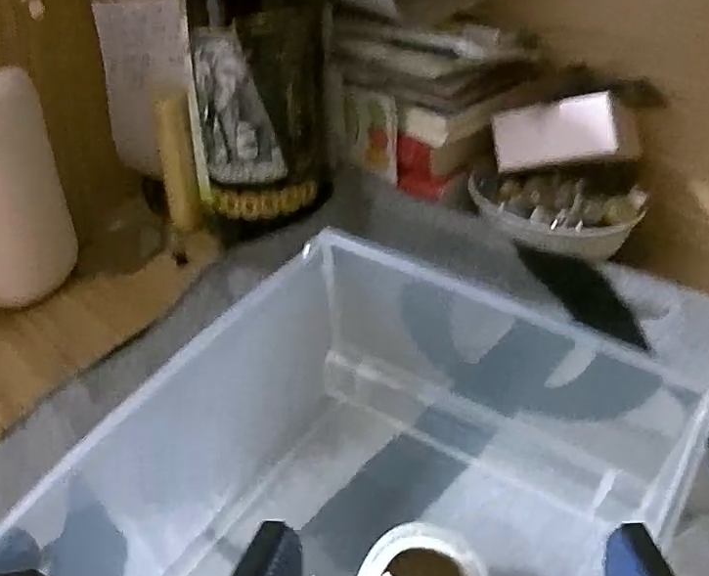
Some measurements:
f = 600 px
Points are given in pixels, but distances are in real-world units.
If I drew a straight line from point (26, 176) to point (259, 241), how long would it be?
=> Approximately 16 centimetres
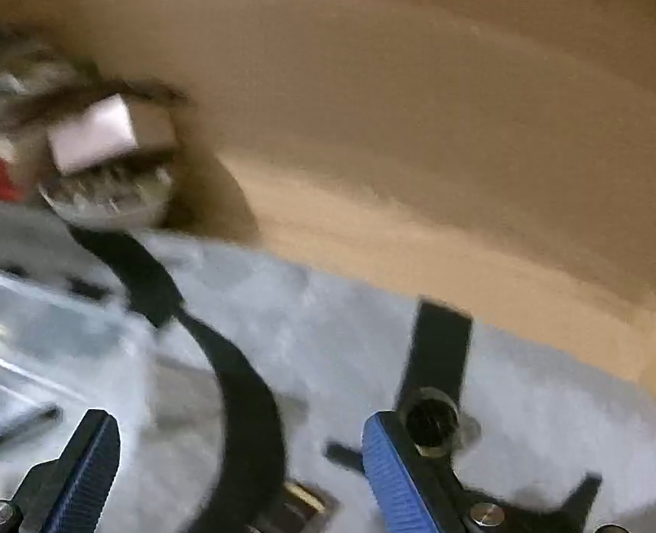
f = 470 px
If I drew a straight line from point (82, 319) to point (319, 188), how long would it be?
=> Approximately 23 centimetres
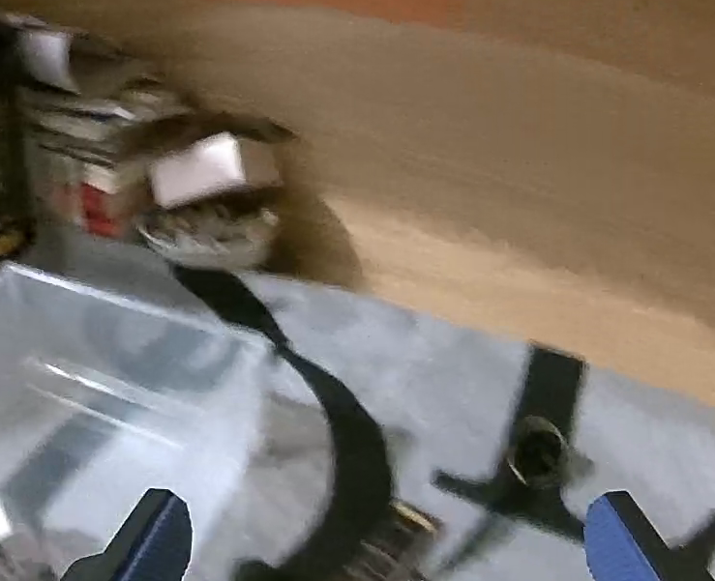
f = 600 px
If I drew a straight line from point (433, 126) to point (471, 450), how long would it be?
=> Approximately 22 centimetres
